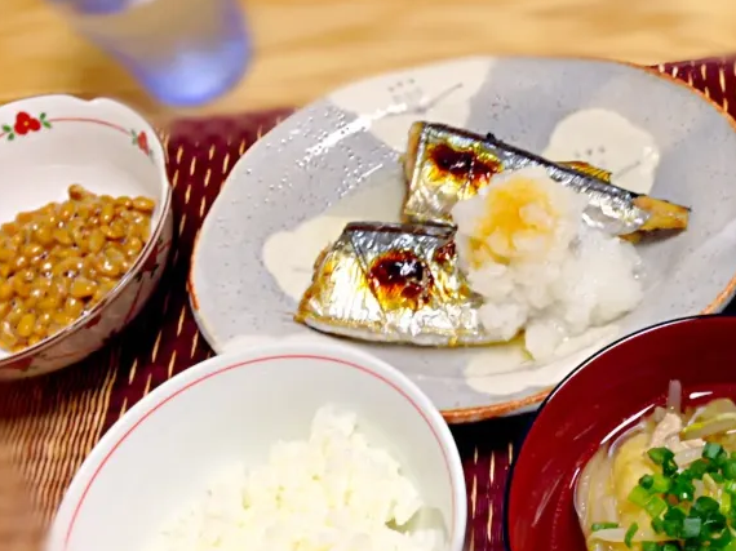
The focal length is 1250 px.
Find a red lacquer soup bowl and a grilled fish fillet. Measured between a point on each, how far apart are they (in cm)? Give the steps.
Red lacquer soup bowl: pixel (726, 374), depth ≈ 37.2 cm
Grilled fish fillet: pixel (486, 158), depth ≈ 46.1 cm
Difference across the image ≈ 11.0 cm
Depth difference = 46.1 - 37.2 = 8.9 cm
Total distance = sqrt(difference across the image^2 + depth difference^2) = sqrt(11.0^2 + 8.9^2) = 14.1 cm
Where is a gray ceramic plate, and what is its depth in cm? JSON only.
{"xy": [519, 112], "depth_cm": 48.1}
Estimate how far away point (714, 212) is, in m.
0.429
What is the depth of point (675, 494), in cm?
34.1
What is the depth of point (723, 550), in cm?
33.1
